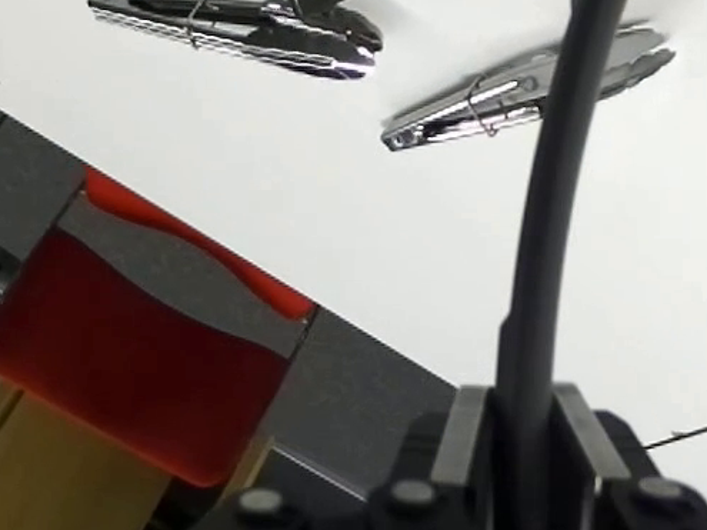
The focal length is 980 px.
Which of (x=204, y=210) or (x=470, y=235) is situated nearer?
(x=470, y=235)

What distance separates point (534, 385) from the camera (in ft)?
0.520

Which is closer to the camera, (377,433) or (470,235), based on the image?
(470,235)

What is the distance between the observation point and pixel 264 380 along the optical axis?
171.1 centimetres

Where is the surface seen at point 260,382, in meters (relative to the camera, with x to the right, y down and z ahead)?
(-0.164, 0.208, 1.710)

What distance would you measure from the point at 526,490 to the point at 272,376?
158.1 centimetres

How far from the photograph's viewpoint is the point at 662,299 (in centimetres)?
65.3

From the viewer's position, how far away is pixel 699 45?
47.7 centimetres

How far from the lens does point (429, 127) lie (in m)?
0.588

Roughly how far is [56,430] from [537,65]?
3762 mm

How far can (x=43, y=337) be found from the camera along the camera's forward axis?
1.607 m

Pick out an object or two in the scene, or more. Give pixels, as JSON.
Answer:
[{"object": "brush handle", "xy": [559, 167]}]

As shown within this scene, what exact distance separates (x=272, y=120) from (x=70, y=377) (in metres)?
1.052

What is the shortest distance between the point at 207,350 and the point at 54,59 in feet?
3.356

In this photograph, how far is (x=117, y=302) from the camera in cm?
170.9

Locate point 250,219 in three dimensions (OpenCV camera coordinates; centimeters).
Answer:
(-8.6, -3.7, 81.5)

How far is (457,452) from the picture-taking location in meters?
0.145

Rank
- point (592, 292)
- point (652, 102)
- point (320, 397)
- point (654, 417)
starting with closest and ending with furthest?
point (652, 102)
point (592, 292)
point (654, 417)
point (320, 397)
